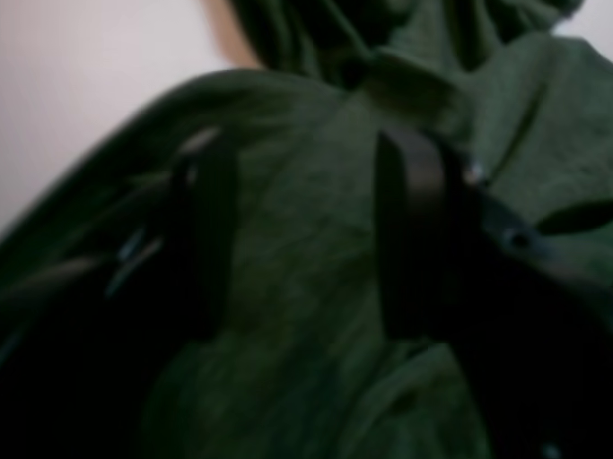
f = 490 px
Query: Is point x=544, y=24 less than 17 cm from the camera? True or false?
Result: False.
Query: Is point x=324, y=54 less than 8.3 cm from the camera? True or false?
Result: False.
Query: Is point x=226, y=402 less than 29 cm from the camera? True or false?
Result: True.
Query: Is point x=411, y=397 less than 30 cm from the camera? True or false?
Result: True.
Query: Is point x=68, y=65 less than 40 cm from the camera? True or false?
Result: True.
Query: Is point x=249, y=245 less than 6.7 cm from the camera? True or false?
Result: False.
